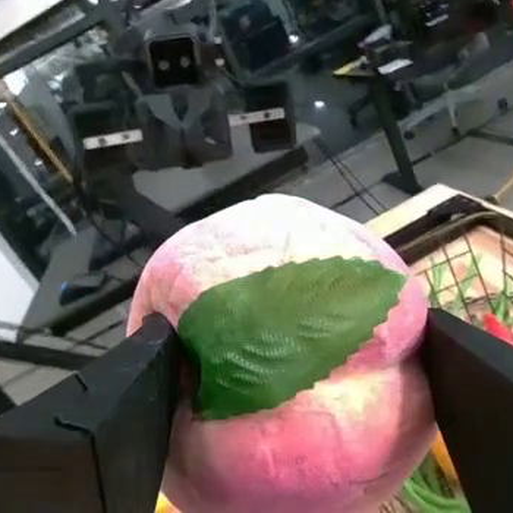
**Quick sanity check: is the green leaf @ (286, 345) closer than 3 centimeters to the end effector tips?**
Yes

